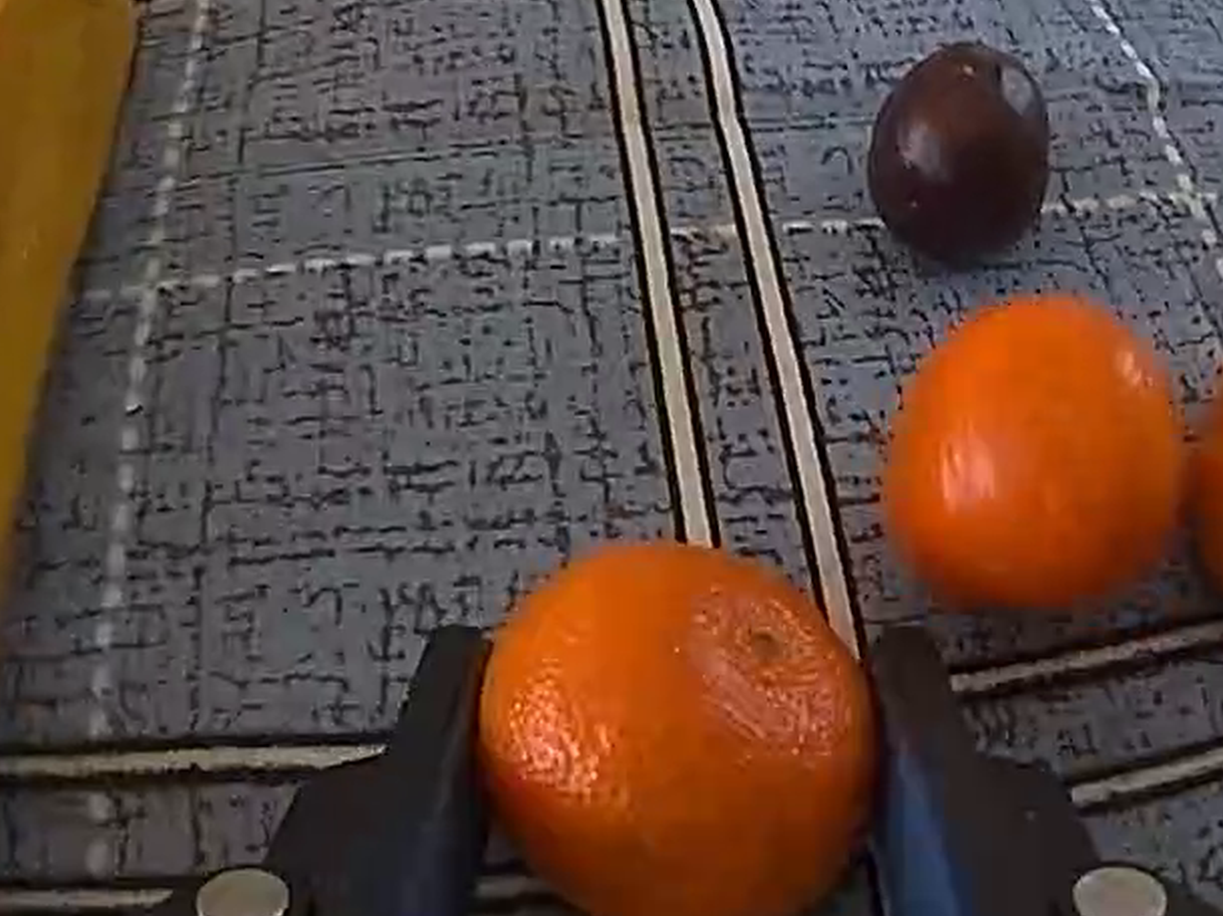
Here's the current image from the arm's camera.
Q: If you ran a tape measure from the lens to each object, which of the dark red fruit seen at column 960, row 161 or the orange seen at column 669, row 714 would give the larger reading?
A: The dark red fruit.
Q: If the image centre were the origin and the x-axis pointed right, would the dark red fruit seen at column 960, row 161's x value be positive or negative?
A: Positive.
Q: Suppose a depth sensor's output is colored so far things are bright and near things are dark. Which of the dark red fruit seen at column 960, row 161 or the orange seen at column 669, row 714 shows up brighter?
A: The dark red fruit.
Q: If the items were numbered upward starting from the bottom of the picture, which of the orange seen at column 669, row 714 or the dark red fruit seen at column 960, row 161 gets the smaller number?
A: The orange.
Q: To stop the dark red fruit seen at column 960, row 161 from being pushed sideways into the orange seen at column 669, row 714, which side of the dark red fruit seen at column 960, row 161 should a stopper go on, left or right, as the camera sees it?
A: Left.
